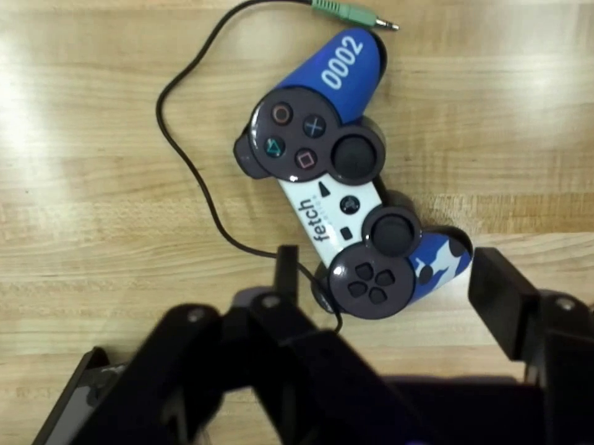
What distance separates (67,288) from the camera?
301mm

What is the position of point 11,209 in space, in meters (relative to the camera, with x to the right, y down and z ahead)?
(-0.177, -0.008, 0.286)

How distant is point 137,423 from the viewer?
0.080m

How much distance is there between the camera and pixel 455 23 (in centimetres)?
25.1

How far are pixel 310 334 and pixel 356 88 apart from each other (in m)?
0.156

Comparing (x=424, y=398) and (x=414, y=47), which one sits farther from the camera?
(x=414, y=47)

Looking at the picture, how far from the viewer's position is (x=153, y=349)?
0.329ft

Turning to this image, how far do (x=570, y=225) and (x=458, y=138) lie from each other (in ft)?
0.306

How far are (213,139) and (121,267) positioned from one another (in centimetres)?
10.4

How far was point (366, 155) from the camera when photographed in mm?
221

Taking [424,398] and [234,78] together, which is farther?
[234,78]

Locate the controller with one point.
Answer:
(330, 204)

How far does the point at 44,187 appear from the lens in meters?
0.282

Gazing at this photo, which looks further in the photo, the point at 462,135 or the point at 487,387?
the point at 462,135

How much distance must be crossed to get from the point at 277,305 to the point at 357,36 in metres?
0.166

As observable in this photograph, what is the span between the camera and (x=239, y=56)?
0.258m

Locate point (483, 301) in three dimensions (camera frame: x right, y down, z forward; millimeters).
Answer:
(65, 28, 157)

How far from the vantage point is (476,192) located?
27.7 centimetres
